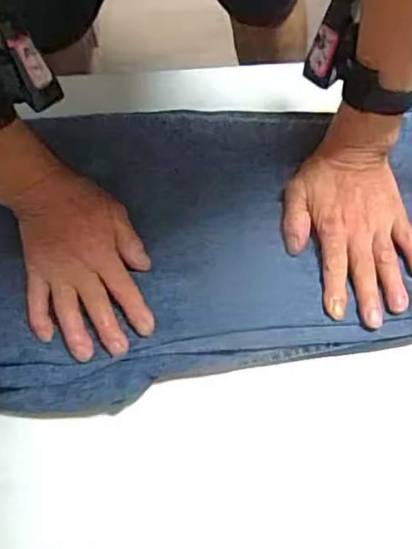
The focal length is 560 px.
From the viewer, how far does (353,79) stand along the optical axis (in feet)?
1.516

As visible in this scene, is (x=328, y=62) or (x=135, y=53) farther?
(x=135, y=53)

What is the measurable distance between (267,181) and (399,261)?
14.4 cm

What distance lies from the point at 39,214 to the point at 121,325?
12.5 centimetres

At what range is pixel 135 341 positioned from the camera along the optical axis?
1.585ft

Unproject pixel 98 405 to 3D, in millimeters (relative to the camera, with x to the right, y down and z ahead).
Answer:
(-88, 108, 459)

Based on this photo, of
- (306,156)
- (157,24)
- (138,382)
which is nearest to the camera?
(138,382)

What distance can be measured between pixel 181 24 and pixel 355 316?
799 mm

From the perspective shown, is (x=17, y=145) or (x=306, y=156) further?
(x=306, y=156)

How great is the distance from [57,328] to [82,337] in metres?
0.027

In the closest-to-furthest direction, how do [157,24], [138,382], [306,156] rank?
[138,382] → [306,156] → [157,24]

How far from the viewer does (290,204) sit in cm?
51.6

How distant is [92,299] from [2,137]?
14.8 centimetres

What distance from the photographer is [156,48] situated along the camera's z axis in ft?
3.581

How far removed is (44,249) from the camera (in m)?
0.506

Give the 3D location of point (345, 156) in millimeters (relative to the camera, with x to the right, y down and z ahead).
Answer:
(123, -103, 502)

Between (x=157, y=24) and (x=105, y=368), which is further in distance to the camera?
(x=157, y=24)

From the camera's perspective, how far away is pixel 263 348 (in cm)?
47.2

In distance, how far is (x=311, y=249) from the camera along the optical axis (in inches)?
20.14

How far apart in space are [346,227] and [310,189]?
0.157 feet

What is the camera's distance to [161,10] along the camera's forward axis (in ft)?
3.554

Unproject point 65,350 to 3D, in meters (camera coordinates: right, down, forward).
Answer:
(-0.121, 0.066, 0.485)

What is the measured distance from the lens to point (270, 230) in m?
0.528
